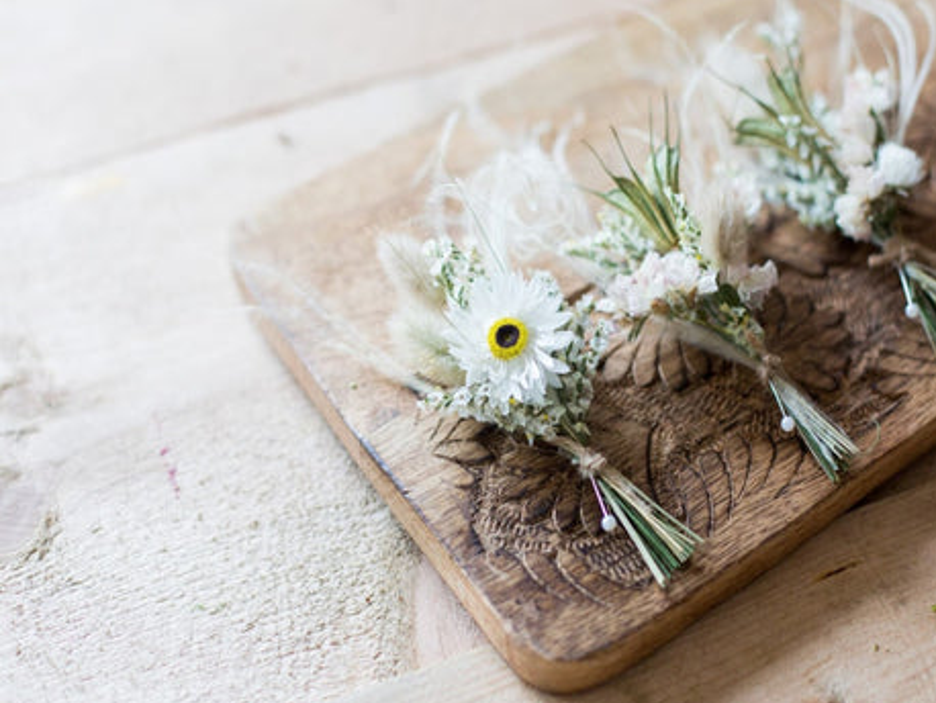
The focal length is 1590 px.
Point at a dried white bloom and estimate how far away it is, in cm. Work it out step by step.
Pixel: (511, 338)
Endpoints: (509, 274), (511, 401)
Size in pixels = sqrt((511 - 509)^2 + (401 - 274)^2) = 127 px
True size: about 3.2 cm
Depth = focal length * true size / size in pixels = 1590 * 3.2 / 127 = 40.1 cm
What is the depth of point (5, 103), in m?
0.554
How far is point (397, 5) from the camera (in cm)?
59.7
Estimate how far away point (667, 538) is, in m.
0.399
